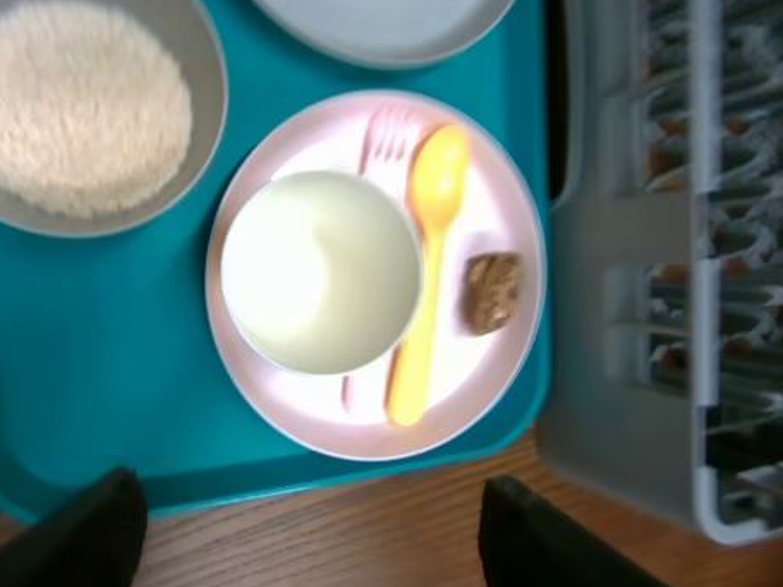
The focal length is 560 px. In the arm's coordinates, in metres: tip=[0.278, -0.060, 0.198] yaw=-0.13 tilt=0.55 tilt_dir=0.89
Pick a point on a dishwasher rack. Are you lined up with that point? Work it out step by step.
Dishwasher rack: pixel (699, 419)
Where the gripper would land: (193, 368)
Offset right in the image ≈ 0.213 m
Offset up in the image ≈ -0.018 m
Image right, in the arm's axes = (cos(yaw), sin(yaw)) = (cos(-0.13), sin(-0.13)) = (0.992, -0.130)
Image up, in the arm's axes = (-sin(yaw), cos(yaw)) = (0.130, 0.992)
Move = offset right * image right + offset up * image up = 0.213 * (0.992, -0.130) + (-0.018) * (0.130, 0.992) = (0.209, -0.046) m
New position = tip + move = (0.278, -0.060) + (0.209, -0.046) = (0.487, -0.106) m
Distance to move = sqrt(0.209^2 + (-0.046)^2) = 0.214 m
Lined up (within 0.02 m)? 0.214 >= 0.02, so no
